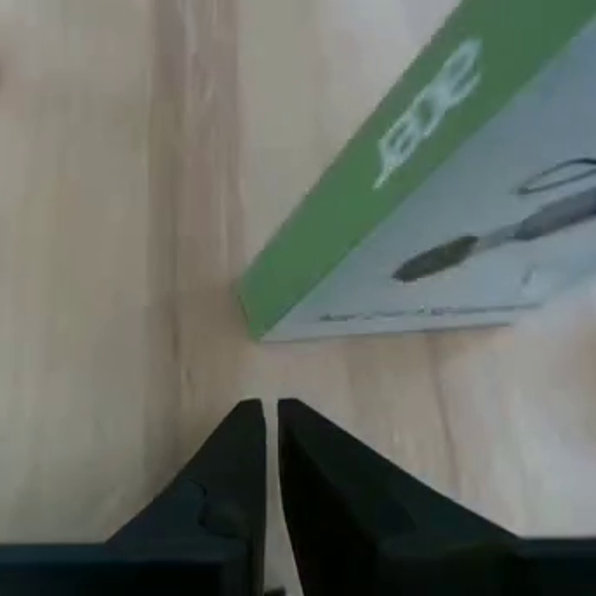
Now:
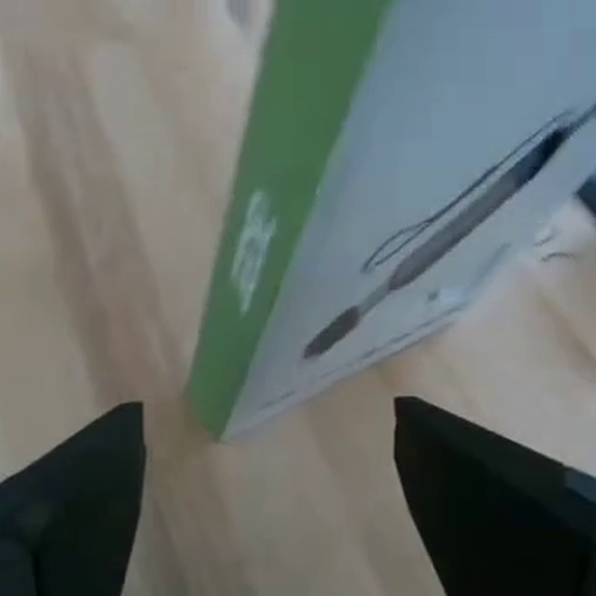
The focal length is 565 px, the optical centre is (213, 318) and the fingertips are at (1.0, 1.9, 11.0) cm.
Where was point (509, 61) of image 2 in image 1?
out of view
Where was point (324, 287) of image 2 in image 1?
[467, 195]
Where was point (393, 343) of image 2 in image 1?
[462, 313]
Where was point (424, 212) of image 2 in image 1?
out of view
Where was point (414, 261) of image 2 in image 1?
[554, 213]
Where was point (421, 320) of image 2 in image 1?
[500, 300]
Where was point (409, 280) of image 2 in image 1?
[534, 236]
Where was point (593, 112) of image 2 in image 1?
out of view
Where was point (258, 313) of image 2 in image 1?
[388, 196]
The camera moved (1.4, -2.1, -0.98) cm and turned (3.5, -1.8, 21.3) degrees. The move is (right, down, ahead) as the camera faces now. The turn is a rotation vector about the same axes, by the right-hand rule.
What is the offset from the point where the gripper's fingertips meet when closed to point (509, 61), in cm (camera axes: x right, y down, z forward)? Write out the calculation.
In image 1: out of view, so can't triangulate
Depth by eye ≈ 6.8 cm
Right of the camera = (x - centre x) * depth / focal length = (509 - 213) * 6.8 / 565 = 3.6 cm
Down from the camera = (y - centre y) * depth / focal length = (61 - 318) * 6.8 / 565 = -3.1 cm
Offset = (right, down, depth) - fingertips = (3.6, -3.1, 6.8) - (1.0, 1.9, 11.0) = (2.6, -5.0, -4.2) cm
Between the fingers? no
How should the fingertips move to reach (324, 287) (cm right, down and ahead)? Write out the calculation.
In image 1: (467, 195)
Lens distortion: small
Without the rotation = (467, 195) rotated by (-3.5, 1.8, -21.3) degrees = (428, 142)
Shift in y = 142 - 287 = -145 px
Pixels from centre = 142 - 318 = -176 px
Depth = (focal length * move down - pixels from centre * move ahead) / shift = (565 * (-2.1) - (-176) * (-0.98)) / (-145) = (-1186.5 - 172.48) / (-145) = -1358.98 / (-145) = 9.4 cm
Right of the camera = (x - centre x) * depth / focal length = (324 - 213) * 9.4 / 565 = 1.8 cm
Down from the camera = (y - centre y) * depth / focal length = (287 - 318) * 9.4 / 565 = -0.5 cm
Offset = (right, down, depth) - fingertips = (1.8, -0.5, 9.4) - (1.0, 1.9, 11.0) = (0.8, -2.4, -1.6) cm
Between the fingers? no
